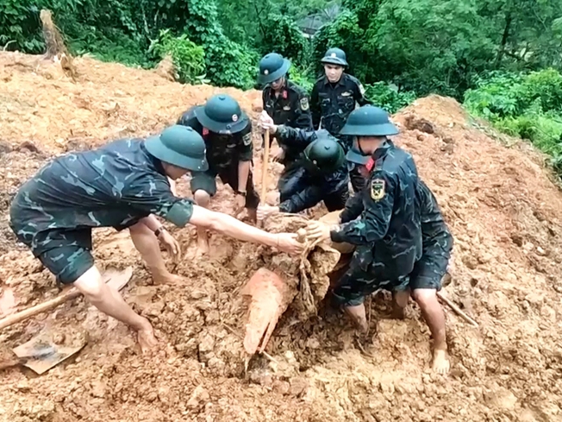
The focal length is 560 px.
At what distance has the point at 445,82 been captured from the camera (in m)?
14.2

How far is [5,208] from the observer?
198 inches

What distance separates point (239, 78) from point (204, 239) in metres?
8.49

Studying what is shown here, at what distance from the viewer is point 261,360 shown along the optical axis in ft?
11.5

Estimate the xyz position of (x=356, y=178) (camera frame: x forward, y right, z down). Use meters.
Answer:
(4.38, 0.59, -0.25)

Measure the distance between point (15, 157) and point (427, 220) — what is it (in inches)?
175

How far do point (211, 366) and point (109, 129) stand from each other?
4688mm

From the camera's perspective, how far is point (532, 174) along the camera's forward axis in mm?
6966

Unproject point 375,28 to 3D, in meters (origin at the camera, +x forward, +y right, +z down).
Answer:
(14.81, 2.49, -4.82)

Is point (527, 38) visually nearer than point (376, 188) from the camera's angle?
No

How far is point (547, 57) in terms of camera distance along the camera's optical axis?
13820 mm

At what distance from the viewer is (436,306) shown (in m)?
3.63

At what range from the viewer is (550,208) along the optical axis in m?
6.37

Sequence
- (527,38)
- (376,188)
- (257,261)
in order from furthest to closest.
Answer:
(527,38) > (257,261) > (376,188)

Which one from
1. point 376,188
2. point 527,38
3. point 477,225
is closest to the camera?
point 376,188

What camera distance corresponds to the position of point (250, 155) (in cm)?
452

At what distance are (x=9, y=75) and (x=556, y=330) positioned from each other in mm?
7397

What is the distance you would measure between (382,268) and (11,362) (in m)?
2.34

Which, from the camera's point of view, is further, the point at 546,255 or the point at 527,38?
the point at 527,38

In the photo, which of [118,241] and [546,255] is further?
[546,255]

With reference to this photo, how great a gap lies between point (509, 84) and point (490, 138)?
3801 millimetres

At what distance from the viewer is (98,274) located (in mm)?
3333

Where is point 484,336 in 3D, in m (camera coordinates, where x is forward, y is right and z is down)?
(4.00, 1.46, 0.89)
